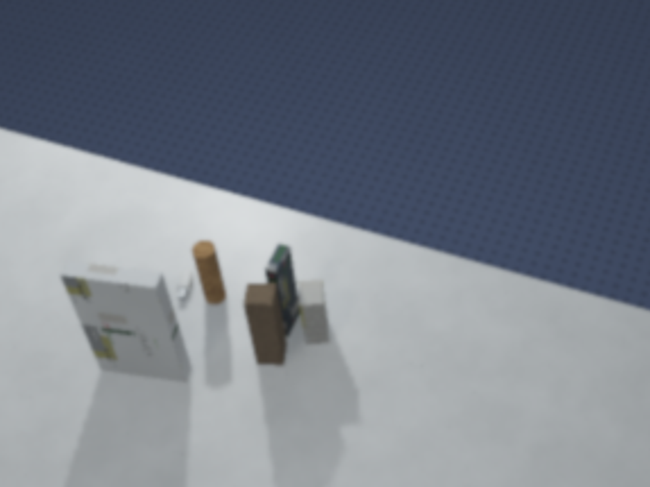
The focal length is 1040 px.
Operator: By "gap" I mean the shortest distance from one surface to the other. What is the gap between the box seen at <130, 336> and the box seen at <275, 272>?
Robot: 94 millimetres
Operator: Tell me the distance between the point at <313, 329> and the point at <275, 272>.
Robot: 86 millimetres
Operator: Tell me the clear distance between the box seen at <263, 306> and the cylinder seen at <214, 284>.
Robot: 72 millimetres
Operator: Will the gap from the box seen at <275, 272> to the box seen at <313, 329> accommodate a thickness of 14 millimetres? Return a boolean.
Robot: False
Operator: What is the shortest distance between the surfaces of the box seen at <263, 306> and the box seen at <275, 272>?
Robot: 9 millimetres
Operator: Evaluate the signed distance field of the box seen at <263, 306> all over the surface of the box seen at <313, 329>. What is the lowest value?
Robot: 19 millimetres
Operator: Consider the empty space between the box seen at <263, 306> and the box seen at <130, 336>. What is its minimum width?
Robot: 66 millimetres
